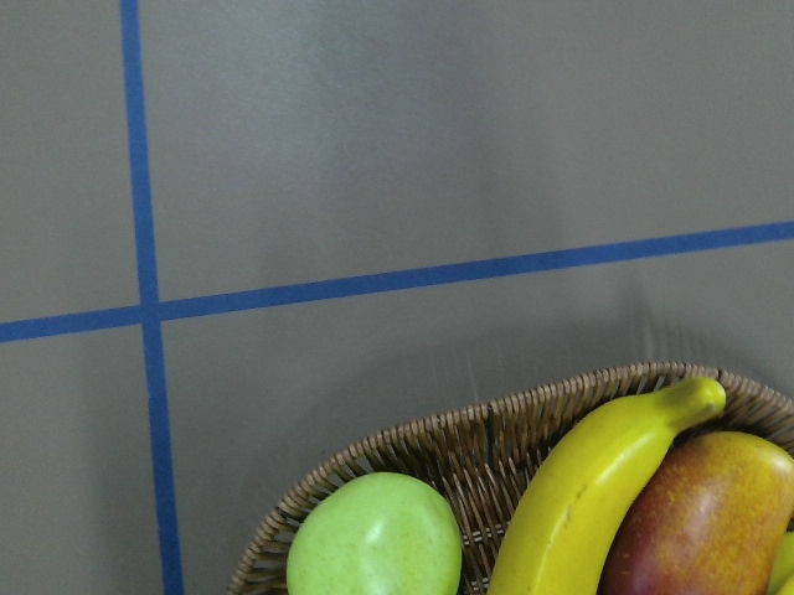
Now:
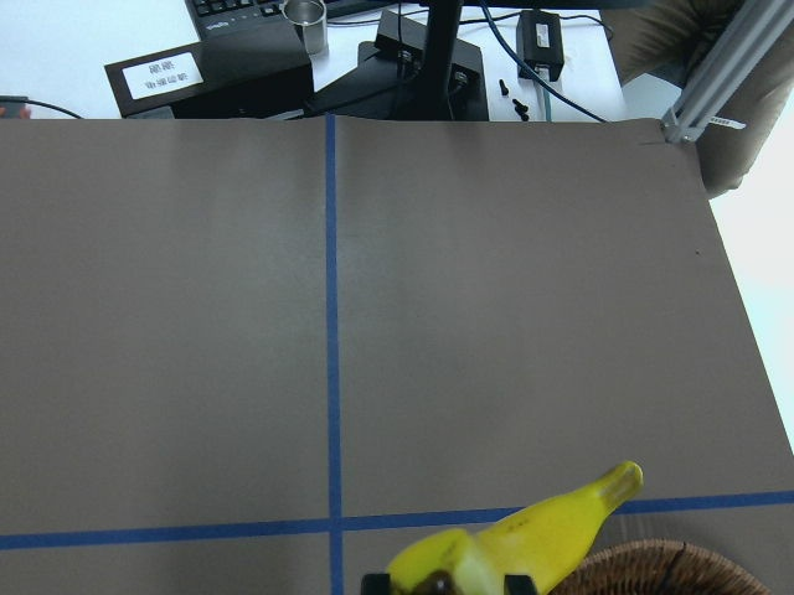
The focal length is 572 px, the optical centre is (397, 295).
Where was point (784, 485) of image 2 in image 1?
out of view
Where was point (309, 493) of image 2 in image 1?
[109, 274]
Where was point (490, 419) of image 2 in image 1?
[385, 140]
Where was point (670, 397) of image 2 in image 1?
[679, 81]
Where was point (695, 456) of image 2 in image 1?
[713, 171]
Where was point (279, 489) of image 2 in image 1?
[64, 270]
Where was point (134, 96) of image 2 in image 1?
out of view
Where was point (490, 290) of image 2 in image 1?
out of view
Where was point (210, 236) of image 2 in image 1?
out of view
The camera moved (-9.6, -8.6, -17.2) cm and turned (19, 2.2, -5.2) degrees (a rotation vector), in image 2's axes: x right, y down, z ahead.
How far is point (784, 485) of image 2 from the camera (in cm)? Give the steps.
Match in image 1: out of view, so can't triangulate
Depth ≈ 48.9 cm
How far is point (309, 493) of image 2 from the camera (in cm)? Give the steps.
Match in image 1: (109, 274)
Lens distortion: small
Without the rotation = (109, 274) rotated by (-19, -2.2, 5.2) degrees = (64, 441)
Parallax in x = 64 - 309 = -245 px
Pixels from centre = 64 - 397 = -333 px
Depth = (focal length × move right - pixels from centre × move ahead) / parallax = (572 × (-9.6) - (-333) × (-17.2)) / (-245) = (-5491.2 - 5727.6) / (-245) = -11218.8 / (-245) = 45.8 cm
